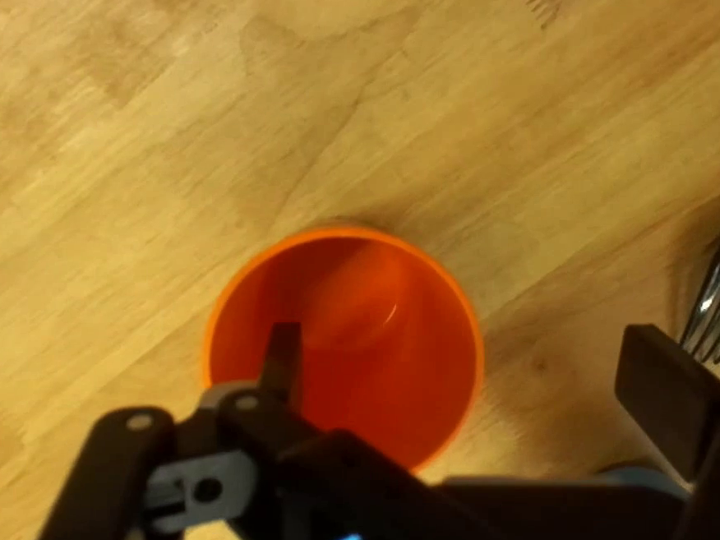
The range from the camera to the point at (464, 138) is 23 cm.
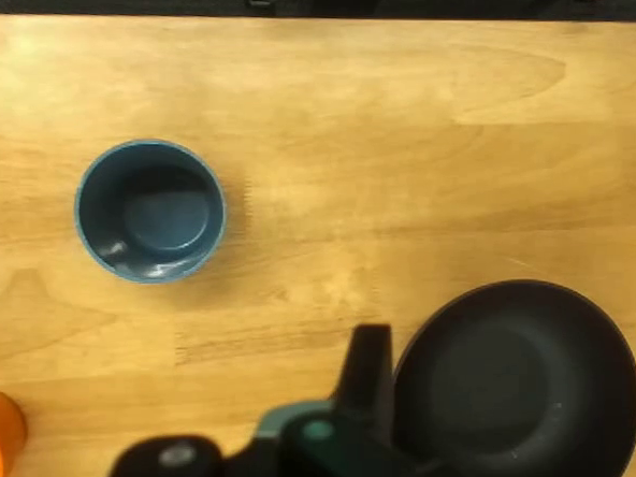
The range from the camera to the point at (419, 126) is 54 cm.
